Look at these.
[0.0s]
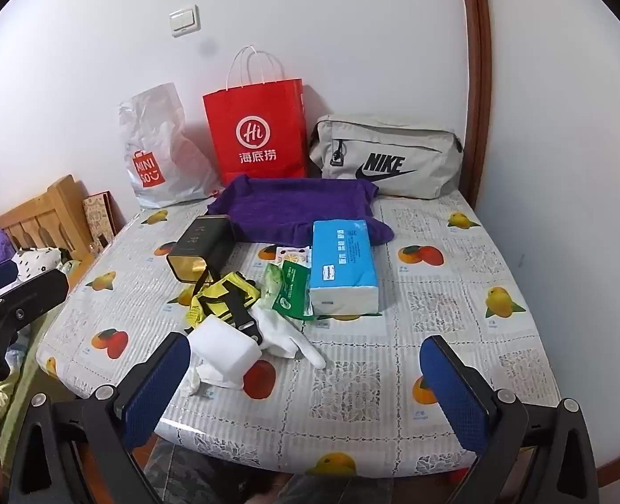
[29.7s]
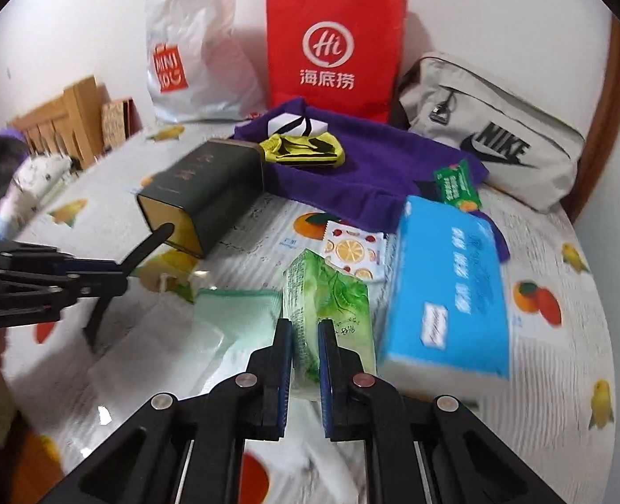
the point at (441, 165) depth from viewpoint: 37 cm.
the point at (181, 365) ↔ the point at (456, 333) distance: 19 cm.
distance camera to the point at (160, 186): 22 cm.
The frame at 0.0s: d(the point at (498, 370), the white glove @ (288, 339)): 28 cm.
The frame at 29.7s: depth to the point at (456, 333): 14 cm.
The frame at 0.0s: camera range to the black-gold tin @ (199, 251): 40 cm.
